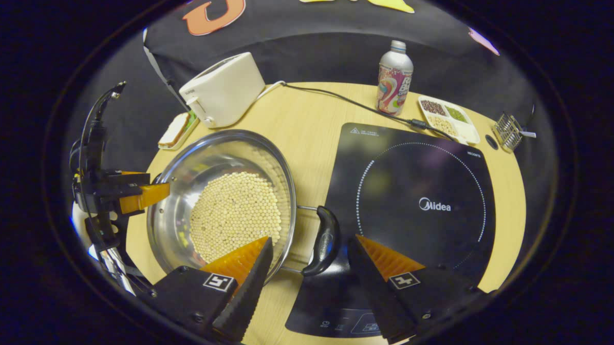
Query: How far is the steel pot near column 172, row 198 from me, looking through this camera?
(A) 21cm
(B) 74cm
(C) 139cm
(D) 39cm
Result: (A) 21cm
Query: How far back from the lens is the surface at column 393, row 134?
(A) 8cm
(B) 16cm
(C) 11cm
(D) 22cm
Result: (D) 22cm
Query: Identify the one closer to the camera: the white toaster near column 224, row 90 or the surface at column 394, row 190.
(A) the white toaster near column 224, row 90
(B) the surface at column 394, row 190
Result: (B) the surface at column 394, row 190
Query: The black induction cooktop near column 419, row 203 vs the printed bottle near column 394, row 79: is the first one nearer the camera?
(A) Yes
(B) No
Result: (A) Yes
Query: Which is further into the scene, the surface at column 388, row 204 or the surface at column 168, row 141?
(A) the surface at column 168, row 141
(B) the surface at column 388, row 204
Result: (A) the surface at column 168, row 141
